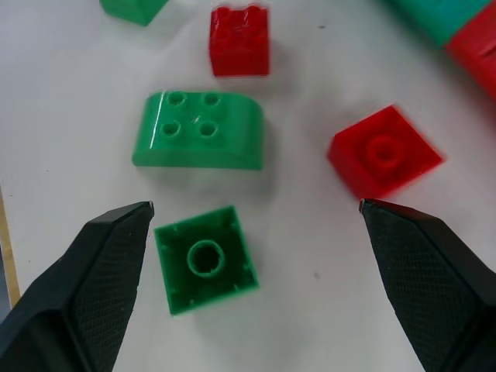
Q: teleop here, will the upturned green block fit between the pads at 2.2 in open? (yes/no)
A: Yes
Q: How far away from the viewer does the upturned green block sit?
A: 4.7 in
